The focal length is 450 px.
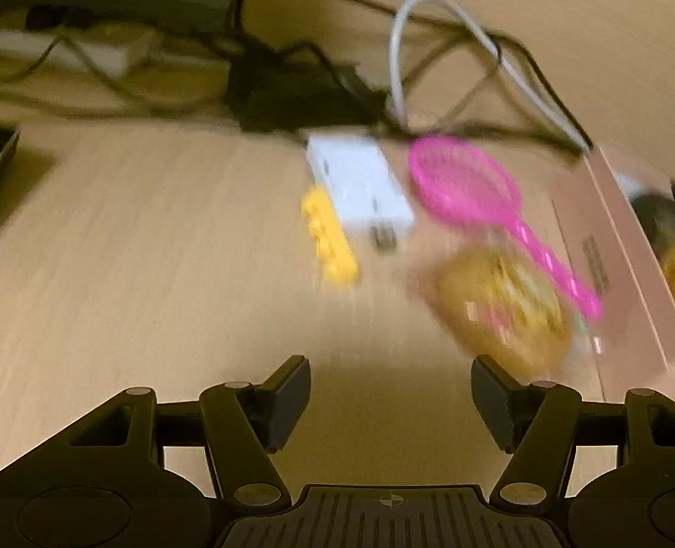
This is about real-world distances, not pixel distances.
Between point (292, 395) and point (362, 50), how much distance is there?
31.9cm

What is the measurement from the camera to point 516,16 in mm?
297

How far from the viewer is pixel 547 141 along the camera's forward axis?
0.372 metres

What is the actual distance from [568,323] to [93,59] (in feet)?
1.268

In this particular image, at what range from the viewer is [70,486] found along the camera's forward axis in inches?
2.30

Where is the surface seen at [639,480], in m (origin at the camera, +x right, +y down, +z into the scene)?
(0.047, 0.035, 0.055)

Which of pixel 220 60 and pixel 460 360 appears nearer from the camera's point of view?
pixel 460 360

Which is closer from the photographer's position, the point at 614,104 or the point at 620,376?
the point at 620,376

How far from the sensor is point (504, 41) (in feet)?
1.028

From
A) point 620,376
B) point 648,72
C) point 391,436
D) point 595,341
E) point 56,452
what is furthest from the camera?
point 648,72

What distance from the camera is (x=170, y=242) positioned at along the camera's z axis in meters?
0.223

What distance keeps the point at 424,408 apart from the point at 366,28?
0.293 metres

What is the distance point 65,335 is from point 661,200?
40.1 centimetres

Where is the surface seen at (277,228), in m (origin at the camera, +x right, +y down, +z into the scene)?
(-0.033, -0.025, 0.248)

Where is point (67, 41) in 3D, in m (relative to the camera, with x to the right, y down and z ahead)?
(-0.230, -0.183, 0.282)

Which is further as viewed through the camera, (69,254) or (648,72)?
(648,72)

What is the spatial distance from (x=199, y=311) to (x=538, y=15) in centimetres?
33.2

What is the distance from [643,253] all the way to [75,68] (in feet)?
1.429

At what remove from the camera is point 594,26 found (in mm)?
287

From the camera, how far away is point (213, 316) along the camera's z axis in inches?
8.02

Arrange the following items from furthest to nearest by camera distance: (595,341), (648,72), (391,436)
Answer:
(648,72) → (595,341) → (391,436)

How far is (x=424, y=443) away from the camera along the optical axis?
0.188 meters

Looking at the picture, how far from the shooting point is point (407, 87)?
360mm
